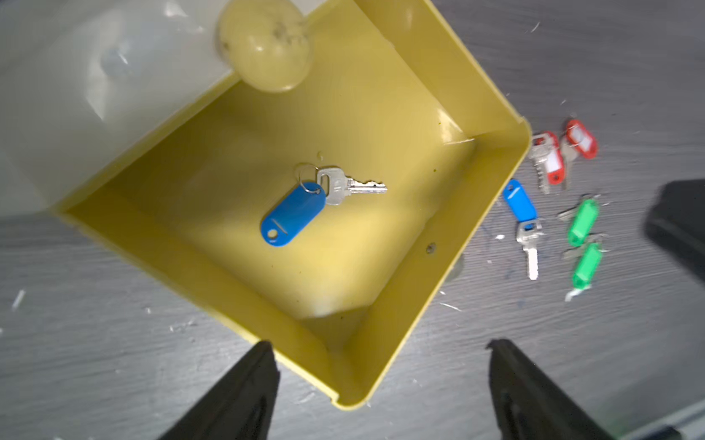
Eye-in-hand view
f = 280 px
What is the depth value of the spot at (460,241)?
That's 179 mm.
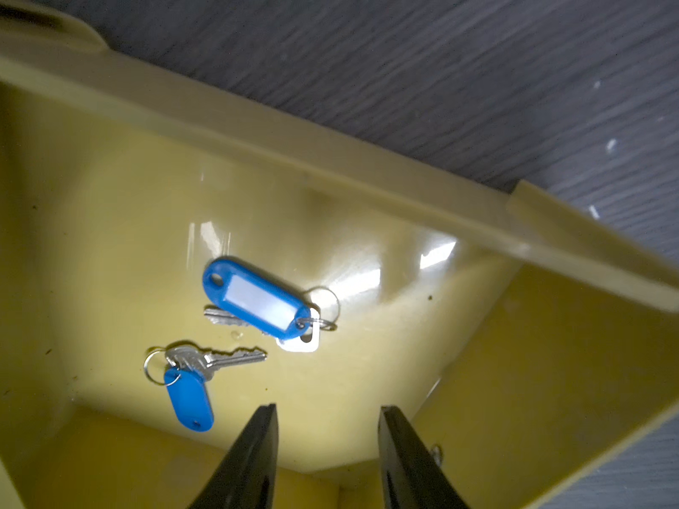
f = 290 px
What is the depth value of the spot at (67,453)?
That's 153 mm.
